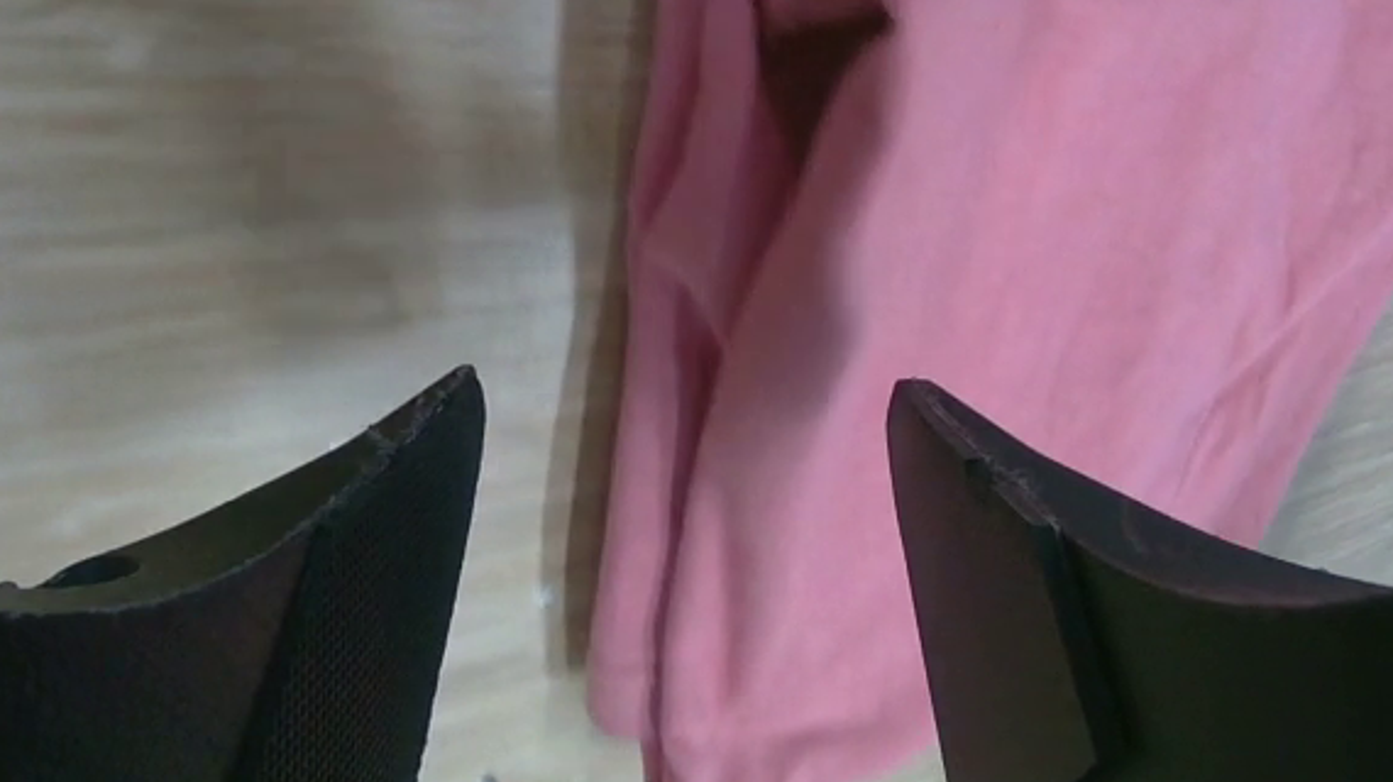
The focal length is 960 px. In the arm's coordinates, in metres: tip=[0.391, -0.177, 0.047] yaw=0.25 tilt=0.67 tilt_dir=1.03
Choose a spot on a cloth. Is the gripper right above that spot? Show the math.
Cloth: at (1066, 133)
Going straight down, the gripper lands at: (601, 304)
Error right in the picture ~ 0.074 m
Error up in the picture ~ 0.032 m
Picture right, in the arm's axes = (cos(yaw), sin(yaw)) = (cos(0.25), sin(0.25)) = (0.969, 0.247)
Picture up, in the arm's axes = (-sin(yaw), cos(yaw)) = (-0.247, 0.969)
Move = error right * picture right + error up * picture up = 0.074 * (0.969, 0.247) + 0.032 * (-0.247, 0.969) = (0.064, 0.049) m
New position = tip + move = (0.391, -0.177) + (0.064, 0.049) = (0.455, -0.128) m
Length of the move = sqrt(0.064**2 + 0.049**2) = 0.081 m
Lined up (within 0.02 m)? 0.081 >= 0.02, so no
